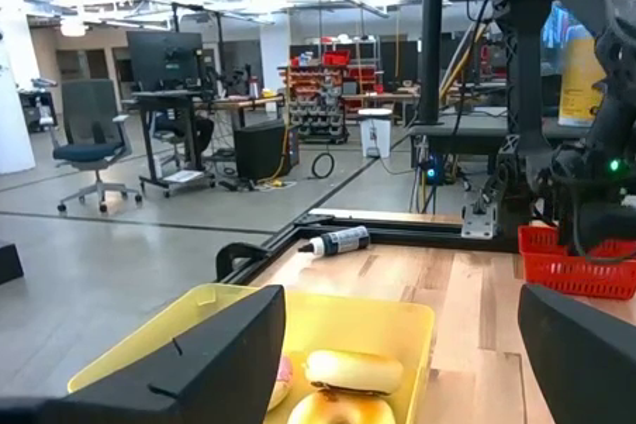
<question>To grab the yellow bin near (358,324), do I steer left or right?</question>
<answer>left</answer>
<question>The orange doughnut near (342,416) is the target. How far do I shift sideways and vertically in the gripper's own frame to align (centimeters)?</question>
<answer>left 2.7 centimeters, then down 20.3 centimeters</answer>
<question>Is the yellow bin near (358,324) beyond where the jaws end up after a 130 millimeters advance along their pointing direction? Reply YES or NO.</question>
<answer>YES</answer>
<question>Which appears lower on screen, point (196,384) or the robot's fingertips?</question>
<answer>point (196,384)</answer>
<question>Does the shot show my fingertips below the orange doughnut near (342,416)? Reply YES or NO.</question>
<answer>NO</answer>
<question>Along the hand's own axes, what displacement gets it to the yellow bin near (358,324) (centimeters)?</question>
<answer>left 1.8 centimeters, then down 19.8 centimeters, then forward 29.9 centimeters</answer>
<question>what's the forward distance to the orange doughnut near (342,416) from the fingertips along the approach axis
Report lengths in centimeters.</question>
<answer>17.9 centimeters</answer>
